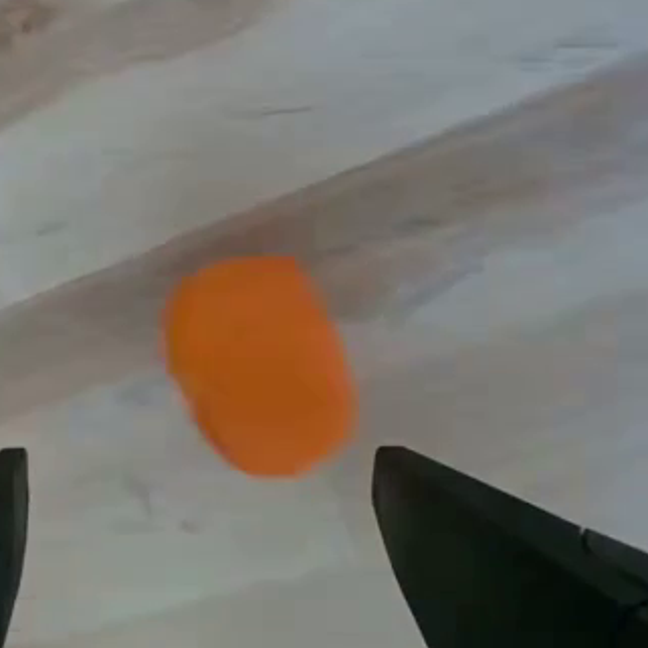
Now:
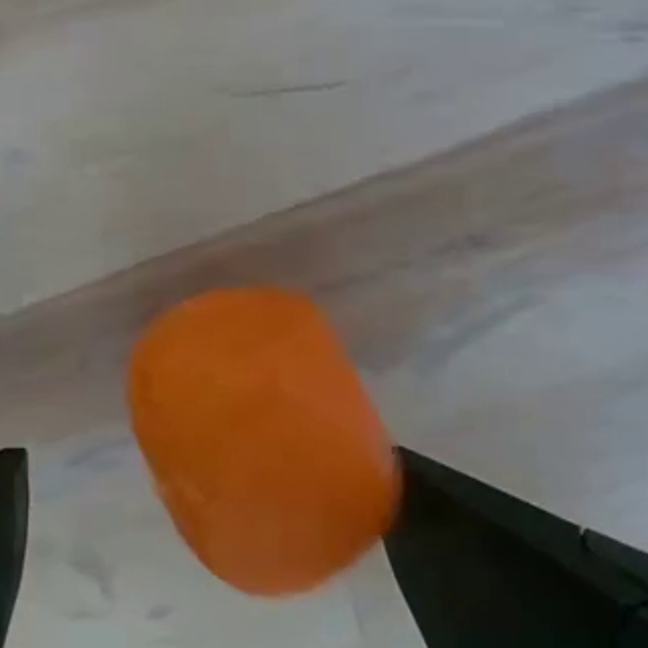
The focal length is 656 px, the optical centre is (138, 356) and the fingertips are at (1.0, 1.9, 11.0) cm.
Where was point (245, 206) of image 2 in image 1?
[248, 195]
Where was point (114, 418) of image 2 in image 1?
[155, 361]
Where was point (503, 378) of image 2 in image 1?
[457, 330]
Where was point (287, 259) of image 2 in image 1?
[278, 236]
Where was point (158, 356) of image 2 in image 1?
[184, 313]
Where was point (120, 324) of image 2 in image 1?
[160, 285]
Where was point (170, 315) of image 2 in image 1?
[193, 280]
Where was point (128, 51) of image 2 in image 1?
[169, 87]
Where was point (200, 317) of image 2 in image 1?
[214, 282]
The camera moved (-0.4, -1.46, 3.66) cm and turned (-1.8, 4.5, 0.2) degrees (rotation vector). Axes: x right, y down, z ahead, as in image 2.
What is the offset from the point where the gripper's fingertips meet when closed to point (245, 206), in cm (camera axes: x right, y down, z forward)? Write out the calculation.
Same point in image 1: (248, 195)
Lens distortion: small
Corrected for the turn = (248, 195) rotated by (1.8, -4.5, -0.2) degrees = (196, 174)
Disparity in x = 196 - 245 = -49 px
Pixels from centre = 196 - 138 = 58 px
Depth = (focal length × move right - pixels from centre × move ahead) / disparity = (656 × (-0.4) - 58 × 3.66) / (-49) = (-262.4 - 212.28) / (-49) = -474.68 / (-49) = 9.7 cm
Right of the camera = (x - centre x) × depth / focal length = (245 - 138) × 9.7 / 656 = 1.6 cm
Down from the camera = (y - centre y) × depth / focal length = (206 - 356) × 9.7 / 656 = -2.2 cm
Offset = (right, down, depth) - fingertips = (1.6, -2.2, 9.7) - (1.0, 1.9, 11.0) = (0.6, -4.1, -1.3) cm
Between the fingers? no
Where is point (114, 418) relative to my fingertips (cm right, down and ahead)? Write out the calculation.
Same point in image 1: (155, 361)
Lens distortion: small
Corrected for the turn = (155, 361) rotated by (1.8, -4.5, -0.2) degrees = (103, 340)
Disparity in y = 340 - 418 = -78 px
Pixels from centre = 340 - 356 = -16 px
Depth = (focal length × move down - pixels from centre × move ahead) / disparity = (656 × (-1.46) - (-16) × 3.66) / (-78) = (-957.76 - (-58.56)) / (-78) = -899.2 / (-78) = 11.5 cm
Right of the camera = (x - centre x) × depth / focal length = (114 - 138) × 11.5 / 656 = -0.4 cm
Down from the camera = (y - centre y) × depth / focal length = (418 - 356) × 11.5 / 656 = 1.1 cm
Offset = (right, down, depth) - fingertips = (-0.4, 1.1, 11.5) - (1.0, 1.9, 11.0) = (-1.4, -0.8, 0.5) cm
Between the fingers? maybe
